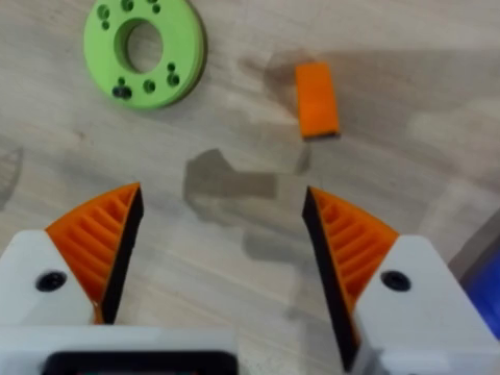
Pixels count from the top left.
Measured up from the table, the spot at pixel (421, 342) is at 220 millimetres.
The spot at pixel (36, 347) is 238 millimetres above the table.
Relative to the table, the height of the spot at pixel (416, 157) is 0 millimetres.
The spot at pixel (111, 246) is 194 millimetres above the table.
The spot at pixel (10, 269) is 217 millimetres above the table.
